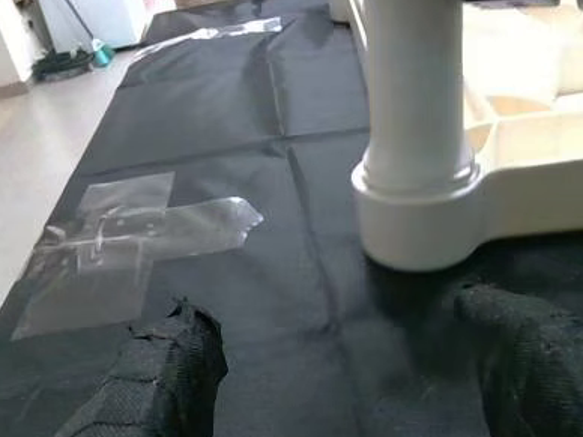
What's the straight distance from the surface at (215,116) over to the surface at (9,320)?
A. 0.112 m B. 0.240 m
B
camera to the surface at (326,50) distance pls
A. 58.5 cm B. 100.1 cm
A
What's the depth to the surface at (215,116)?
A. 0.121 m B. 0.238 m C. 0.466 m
C
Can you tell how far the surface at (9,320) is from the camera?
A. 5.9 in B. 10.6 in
B
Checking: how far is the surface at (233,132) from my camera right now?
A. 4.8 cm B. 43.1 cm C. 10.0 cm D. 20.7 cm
B
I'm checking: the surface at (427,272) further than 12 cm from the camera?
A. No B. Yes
B
